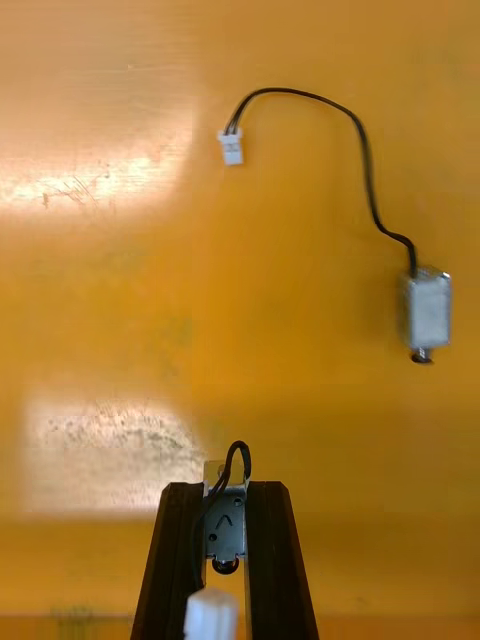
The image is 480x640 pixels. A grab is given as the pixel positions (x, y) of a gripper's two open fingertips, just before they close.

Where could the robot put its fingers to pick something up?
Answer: [[356, 318], [471, 308]]

